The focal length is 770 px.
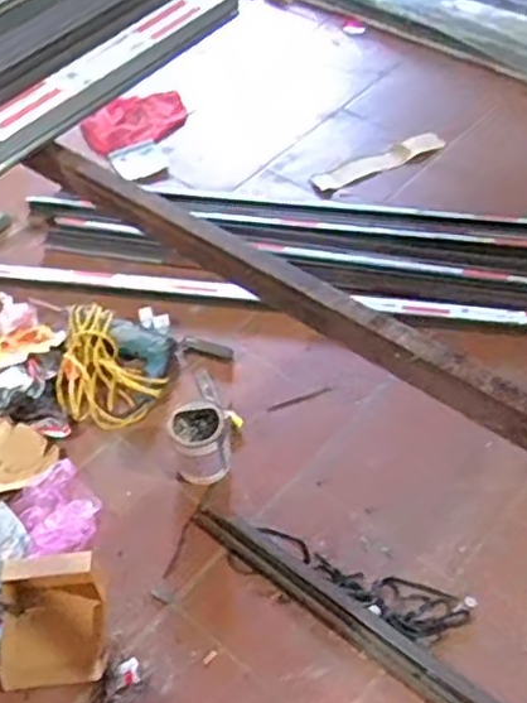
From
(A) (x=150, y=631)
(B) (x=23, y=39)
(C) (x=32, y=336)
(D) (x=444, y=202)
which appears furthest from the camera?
(D) (x=444, y=202)

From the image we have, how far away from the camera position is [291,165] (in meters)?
2.45

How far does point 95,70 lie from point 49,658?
111.1 cm

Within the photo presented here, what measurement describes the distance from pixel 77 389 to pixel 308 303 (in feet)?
3.56

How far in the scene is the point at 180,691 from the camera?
143.6 centimetres

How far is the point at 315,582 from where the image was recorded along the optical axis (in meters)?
1.55

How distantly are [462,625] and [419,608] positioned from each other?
0.280ft

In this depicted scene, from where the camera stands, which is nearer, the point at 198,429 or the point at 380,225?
the point at 198,429

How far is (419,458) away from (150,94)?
5.181 ft

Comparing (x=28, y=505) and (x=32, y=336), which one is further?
(x=32, y=336)

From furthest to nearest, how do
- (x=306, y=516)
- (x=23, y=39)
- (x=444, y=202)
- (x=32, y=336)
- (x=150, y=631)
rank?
(x=444, y=202), (x=32, y=336), (x=306, y=516), (x=150, y=631), (x=23, y=39)

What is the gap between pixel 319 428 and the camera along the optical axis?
1.81 metres

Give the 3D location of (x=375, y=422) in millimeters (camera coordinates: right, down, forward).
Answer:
(261, 166, 1809)

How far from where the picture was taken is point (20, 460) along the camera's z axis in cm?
174.9

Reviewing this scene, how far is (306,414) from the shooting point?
6.025 ft

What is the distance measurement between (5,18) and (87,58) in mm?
241

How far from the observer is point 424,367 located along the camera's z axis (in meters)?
0.86

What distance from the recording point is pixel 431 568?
1572 mm

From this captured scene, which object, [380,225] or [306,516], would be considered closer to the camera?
[306,516]

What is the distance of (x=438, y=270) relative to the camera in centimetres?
209.3

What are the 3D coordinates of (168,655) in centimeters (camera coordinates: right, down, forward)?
(-18.6, 59.5, 147.7)

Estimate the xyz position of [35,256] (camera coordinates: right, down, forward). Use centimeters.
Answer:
(-65.0, -26.9, 219.7)

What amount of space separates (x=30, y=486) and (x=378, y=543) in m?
0.78
